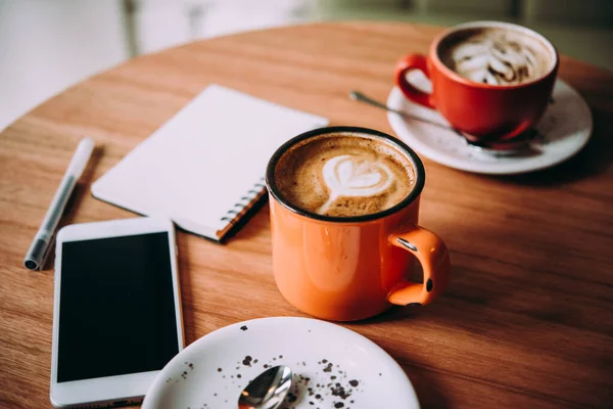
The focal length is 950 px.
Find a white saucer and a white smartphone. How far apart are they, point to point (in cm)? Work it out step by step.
White saucer: pixel (469, 157), depth ≈ 63.3 cm
White smartphone: pixel (113, 310), depth ≈ 53.5 cm
Difference across the image ≈ 23.6 cm
Depth difference = 63.3 - 53.5 = 9.8 cm
Total distance = √(difference across the image² + depth difference²) = √(23.6² + 9.8²) = 25.6 cm
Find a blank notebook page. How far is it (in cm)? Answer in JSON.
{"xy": [204, 161], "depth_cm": 63.9}
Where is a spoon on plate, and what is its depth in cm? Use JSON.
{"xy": [472, 144], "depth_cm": 64.3}
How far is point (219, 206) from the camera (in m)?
0.599
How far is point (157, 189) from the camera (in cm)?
61.3
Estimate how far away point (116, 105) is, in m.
0.704
